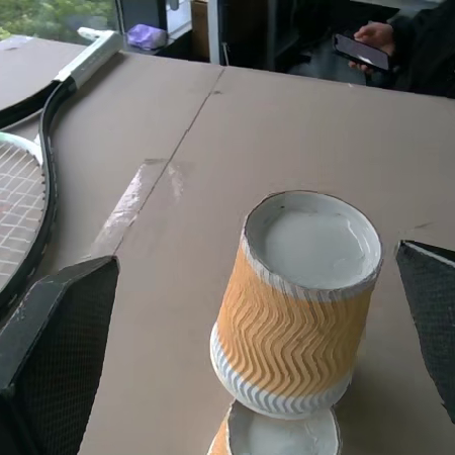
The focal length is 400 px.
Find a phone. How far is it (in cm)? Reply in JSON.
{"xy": [352, 50], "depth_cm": 97.3}
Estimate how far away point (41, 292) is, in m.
0.074
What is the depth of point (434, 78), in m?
0.836
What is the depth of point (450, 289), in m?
0.080
